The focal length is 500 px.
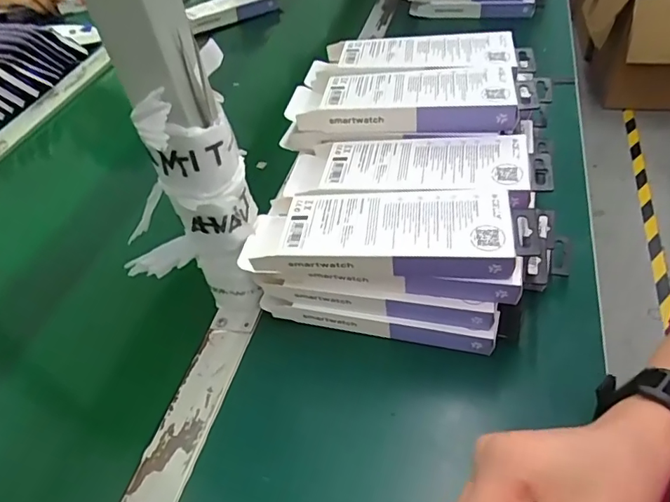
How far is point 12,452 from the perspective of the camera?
2.397 ft

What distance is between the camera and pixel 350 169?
437 mm

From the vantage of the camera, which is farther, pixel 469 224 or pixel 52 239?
pixel 52 239

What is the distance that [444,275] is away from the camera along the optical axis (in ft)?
1.195

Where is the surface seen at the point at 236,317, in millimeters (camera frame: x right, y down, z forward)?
(-90, 63, 471)

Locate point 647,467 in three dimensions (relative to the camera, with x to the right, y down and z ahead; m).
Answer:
(0.144, 0.100, 0.213)

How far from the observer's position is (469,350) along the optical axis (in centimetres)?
40.4

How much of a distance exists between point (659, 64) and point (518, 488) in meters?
1.873

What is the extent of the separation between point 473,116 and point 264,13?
0.717m

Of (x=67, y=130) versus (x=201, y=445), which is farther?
(x=67, y=130)

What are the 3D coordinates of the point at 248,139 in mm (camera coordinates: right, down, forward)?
(-237, -308, 1455)

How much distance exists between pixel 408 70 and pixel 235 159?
0.208m

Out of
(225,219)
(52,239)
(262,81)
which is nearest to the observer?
(225,219)

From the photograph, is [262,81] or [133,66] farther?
[262,81]

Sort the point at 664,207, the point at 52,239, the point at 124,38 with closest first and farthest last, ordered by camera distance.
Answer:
the point at 124,38, the point at 52,239, the point at 664,207

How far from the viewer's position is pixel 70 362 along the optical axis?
0.774m

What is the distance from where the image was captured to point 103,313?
78.1cm

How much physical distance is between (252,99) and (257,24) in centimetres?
32.0

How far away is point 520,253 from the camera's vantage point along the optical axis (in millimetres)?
354

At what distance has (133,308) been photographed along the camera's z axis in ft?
2.596

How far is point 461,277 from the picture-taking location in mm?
363

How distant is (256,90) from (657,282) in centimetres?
118.5

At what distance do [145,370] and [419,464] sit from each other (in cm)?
57.4
